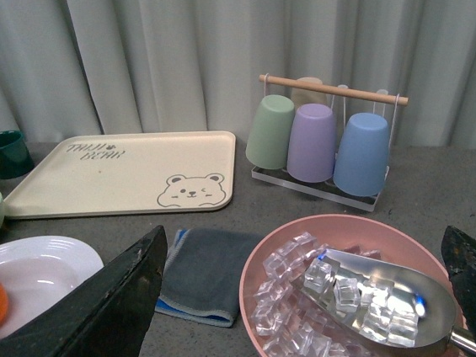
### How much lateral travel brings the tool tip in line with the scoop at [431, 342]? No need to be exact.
It's 0.12 m right.

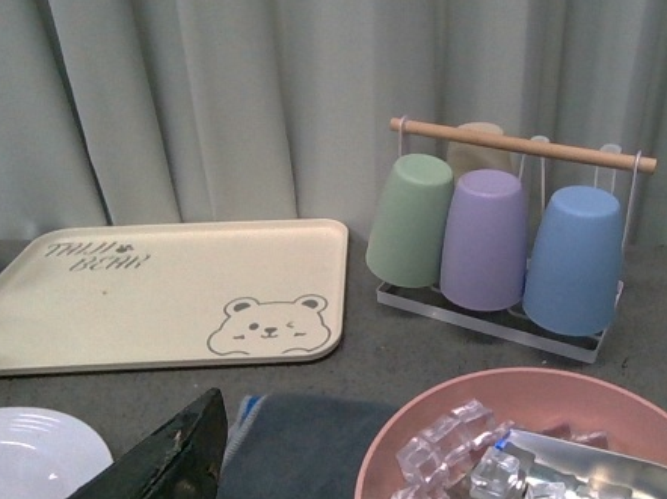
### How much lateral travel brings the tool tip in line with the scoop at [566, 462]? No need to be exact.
It's 0.08 m right.

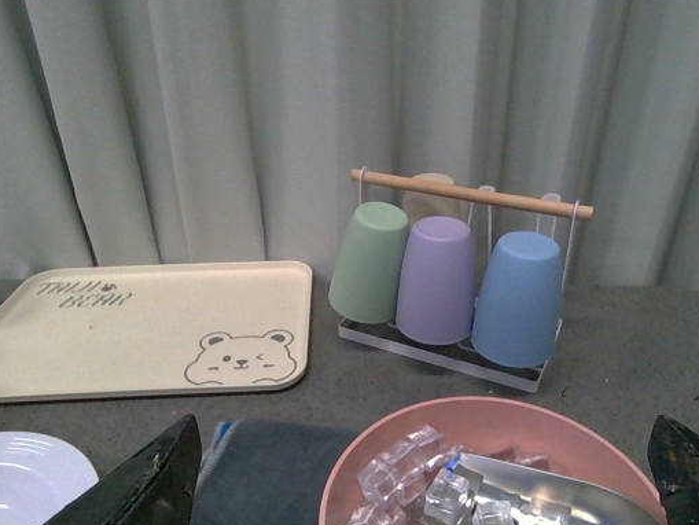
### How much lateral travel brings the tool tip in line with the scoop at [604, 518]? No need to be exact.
It's 0.12 m right.

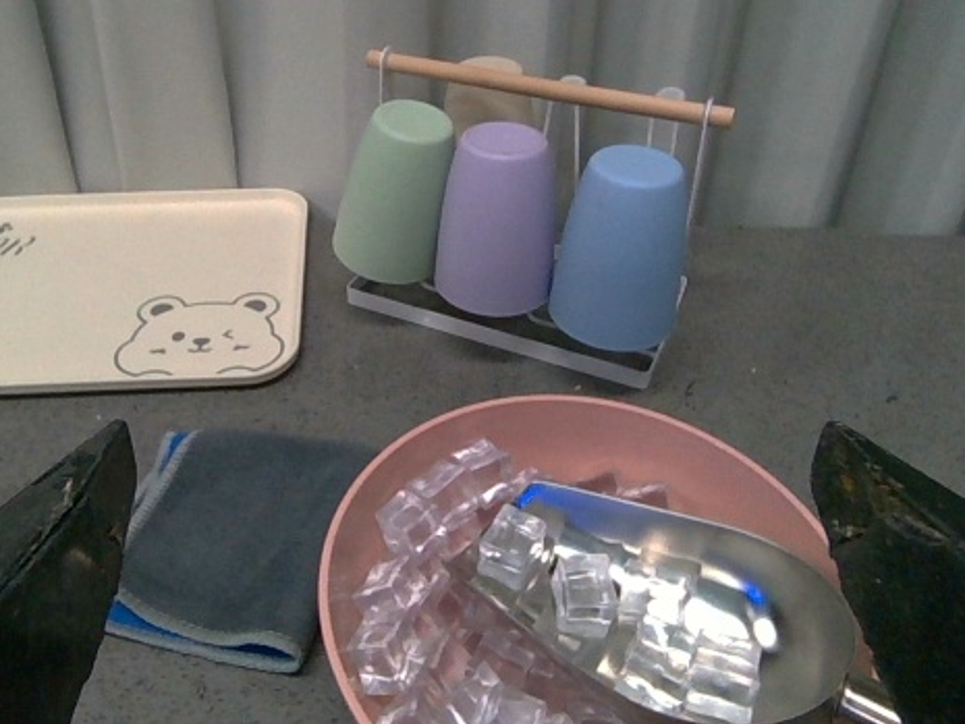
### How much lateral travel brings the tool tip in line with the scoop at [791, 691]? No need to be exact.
It's 0.12 m right.

